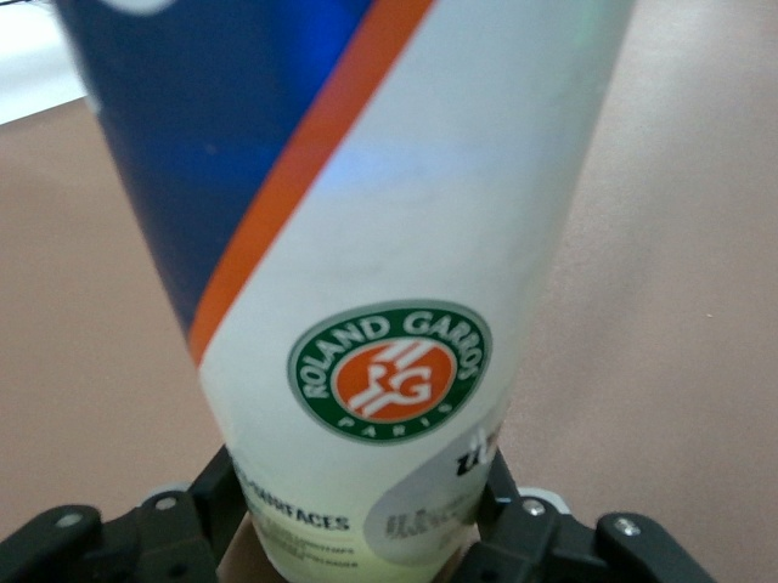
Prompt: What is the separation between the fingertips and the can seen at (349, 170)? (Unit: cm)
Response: 13.6

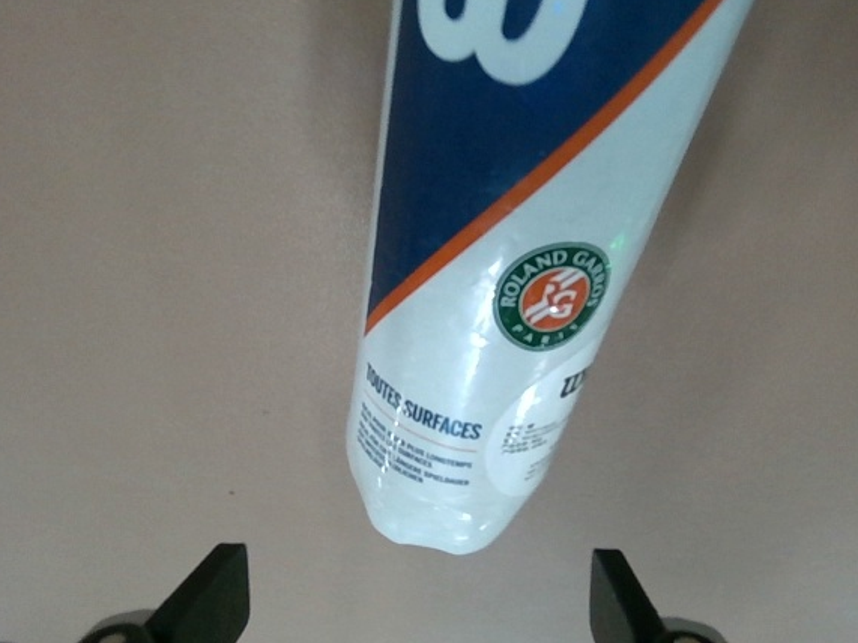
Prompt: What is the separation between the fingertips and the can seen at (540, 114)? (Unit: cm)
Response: 12.5

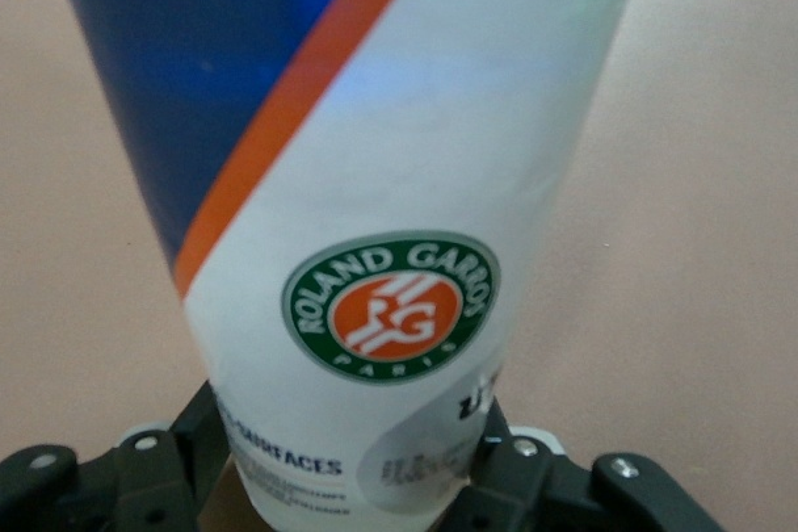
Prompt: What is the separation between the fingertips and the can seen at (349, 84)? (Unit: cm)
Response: 13.6

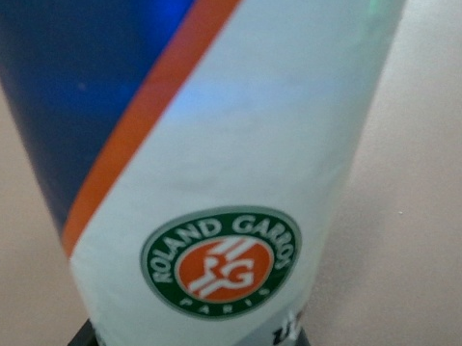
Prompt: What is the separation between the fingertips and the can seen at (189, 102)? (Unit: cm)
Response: 13.6

